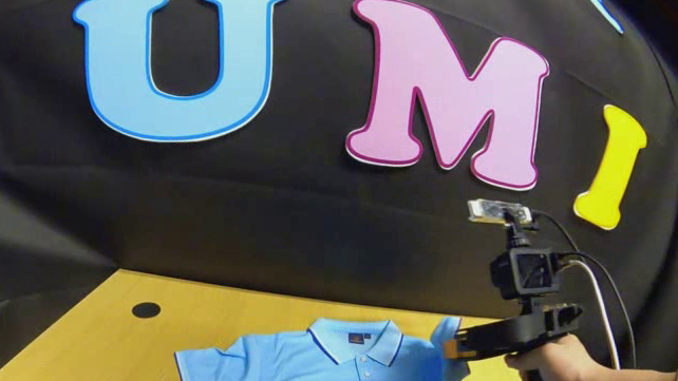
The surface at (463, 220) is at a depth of 0.555 metres.
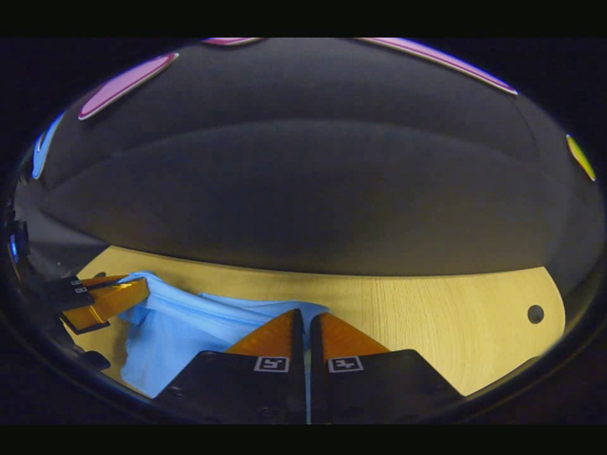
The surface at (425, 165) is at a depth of 0.119 metres.
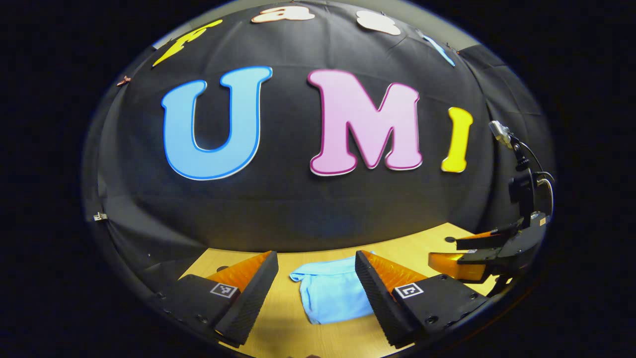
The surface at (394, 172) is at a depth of 0.413 metres.
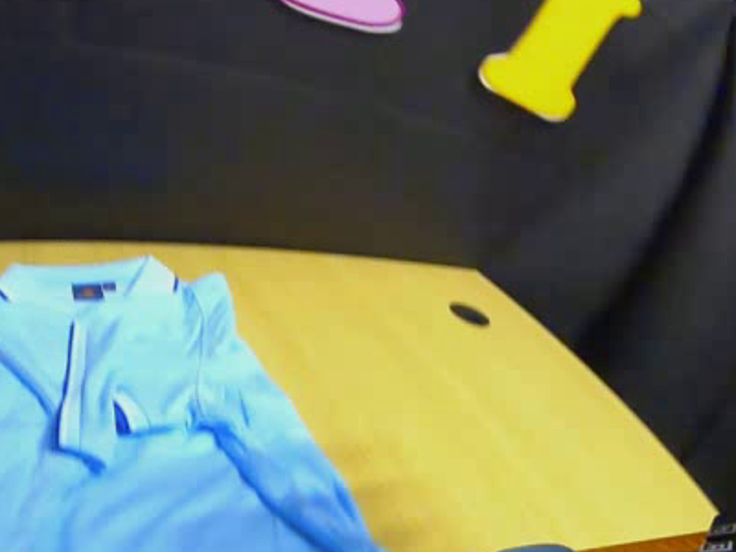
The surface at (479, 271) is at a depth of 0.875 metres.
